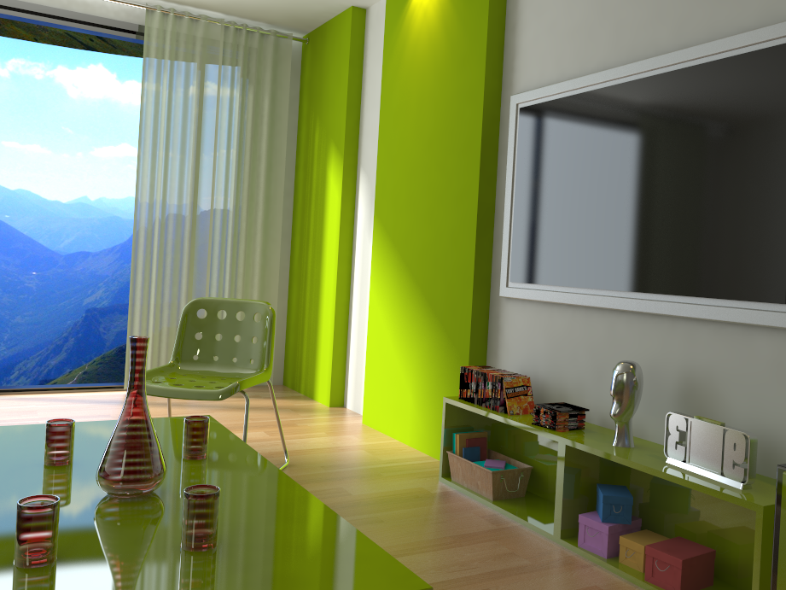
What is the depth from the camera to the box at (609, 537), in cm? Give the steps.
Edge pixels: (578, 527), (640, 527)
Physical span parallel to the image plane ≈ 21.7 cm
Span in pixels = 640 − 578 = 62 px
Focal length ≈ 760 px
Depth = focal length × physical span ÷ span in pixels = 760 × 21.7 ÷ 62 = 266.0 cm
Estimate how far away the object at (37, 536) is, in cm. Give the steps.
Edge pixels: (38, 494), (35, 567)
Physical span parallel to the image plane ≈ 14.3 cm
Span in pixels = √((38 − 35)² + (567 − 494)²) = 73 px
Depth = focal length × physical span ÷ span in pixels = 760 × 14.3 ÷ 73 = 148.9 cm
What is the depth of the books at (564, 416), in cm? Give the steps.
Edge pixels: (533, 410), (584, 422)
Physical span parallel to the image plane ≈ 20.1 cm
Span in pixels = √((584 − 533)² + (422 − 410)²) = 52 px
Depth = focal length × physical span ÷ span in pixels = 760 × 20.1 ÷ 52 = 293.8 cm
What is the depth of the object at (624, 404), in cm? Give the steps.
Edge pixels: (629, 361), (620, 447)
Physical span parallel to the image plane ≈ 30.3 cm
Span in pixels = √((629 − 620)² + (447 − 361)²) = 86 px
Depth = focal length × physical span ÷ span in pixels = 760 × 30.3 ÷ 86 = 267.8 cm
